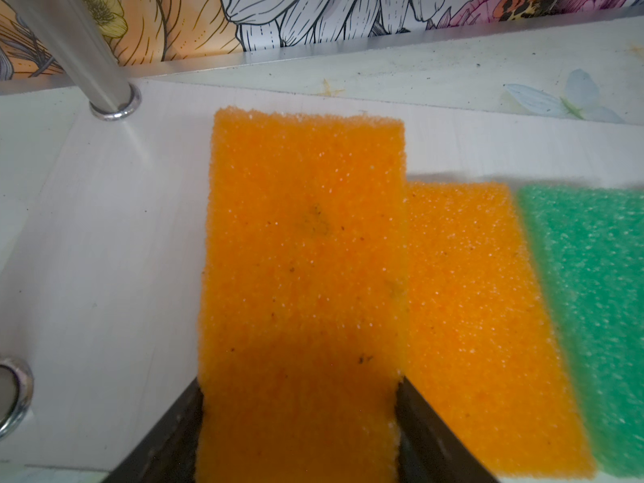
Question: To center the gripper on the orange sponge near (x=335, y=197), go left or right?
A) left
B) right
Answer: B

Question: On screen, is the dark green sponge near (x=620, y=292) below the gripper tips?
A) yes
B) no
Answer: B

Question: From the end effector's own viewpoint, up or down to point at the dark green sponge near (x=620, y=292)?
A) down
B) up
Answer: B

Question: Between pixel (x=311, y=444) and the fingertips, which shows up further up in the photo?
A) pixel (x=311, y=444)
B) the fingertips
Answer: B

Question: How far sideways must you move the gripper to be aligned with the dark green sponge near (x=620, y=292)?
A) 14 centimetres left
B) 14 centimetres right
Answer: B

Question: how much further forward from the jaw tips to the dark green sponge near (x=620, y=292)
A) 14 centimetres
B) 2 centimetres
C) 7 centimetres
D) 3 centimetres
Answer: D

